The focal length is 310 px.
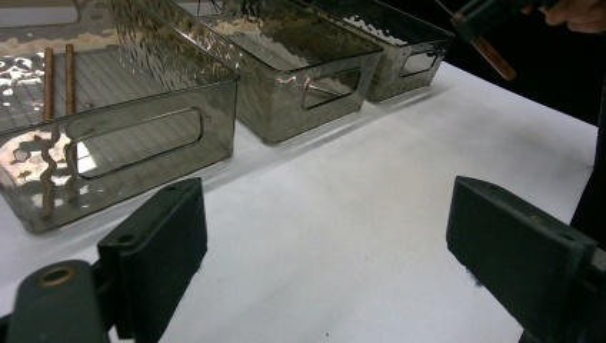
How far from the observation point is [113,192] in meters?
0.21

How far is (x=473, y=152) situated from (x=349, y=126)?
15.0cm

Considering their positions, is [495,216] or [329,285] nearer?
[495,216]

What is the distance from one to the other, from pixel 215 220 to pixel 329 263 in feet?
0.28

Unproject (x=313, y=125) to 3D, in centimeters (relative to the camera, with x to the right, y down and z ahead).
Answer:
(1.1, -4.9, 32.4)

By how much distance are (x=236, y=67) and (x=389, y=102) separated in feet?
0.73

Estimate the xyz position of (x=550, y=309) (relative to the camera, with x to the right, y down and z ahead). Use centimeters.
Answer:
(5.3, 3.0, 6.6)

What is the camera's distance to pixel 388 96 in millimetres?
413

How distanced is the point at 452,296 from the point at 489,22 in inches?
9.93

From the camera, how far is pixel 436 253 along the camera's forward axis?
9.33 inches

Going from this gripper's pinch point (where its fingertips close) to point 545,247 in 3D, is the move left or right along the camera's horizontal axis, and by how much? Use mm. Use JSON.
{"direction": "right", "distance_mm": 43}

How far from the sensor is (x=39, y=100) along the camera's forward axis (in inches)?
11.13

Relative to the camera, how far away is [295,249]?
0.22 m

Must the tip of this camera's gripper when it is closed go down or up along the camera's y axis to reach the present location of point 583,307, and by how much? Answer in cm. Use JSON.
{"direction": "down", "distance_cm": 2.0}

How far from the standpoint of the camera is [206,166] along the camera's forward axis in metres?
0.26

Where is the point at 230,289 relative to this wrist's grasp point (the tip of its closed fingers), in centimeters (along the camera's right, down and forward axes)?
(-5.3, 6.3, 7.3)

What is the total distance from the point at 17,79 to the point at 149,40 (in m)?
0.13

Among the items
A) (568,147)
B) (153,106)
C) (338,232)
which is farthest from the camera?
(568,147)

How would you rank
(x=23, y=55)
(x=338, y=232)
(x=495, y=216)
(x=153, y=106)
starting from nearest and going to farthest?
(x=495, y=216)
(x=153, y=106)
(x=338, y=232)
(x=23, y=55)

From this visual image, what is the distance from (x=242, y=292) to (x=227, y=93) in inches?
5.38

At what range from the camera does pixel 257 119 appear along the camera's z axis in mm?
291

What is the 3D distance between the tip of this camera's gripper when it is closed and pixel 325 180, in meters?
0.16

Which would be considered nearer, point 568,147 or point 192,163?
point 192,163

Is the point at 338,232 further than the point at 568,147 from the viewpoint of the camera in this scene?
No

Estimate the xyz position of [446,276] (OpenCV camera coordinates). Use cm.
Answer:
(10.4, 7.6, 22.3)

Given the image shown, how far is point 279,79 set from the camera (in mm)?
251

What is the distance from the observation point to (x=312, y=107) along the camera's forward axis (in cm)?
30.4
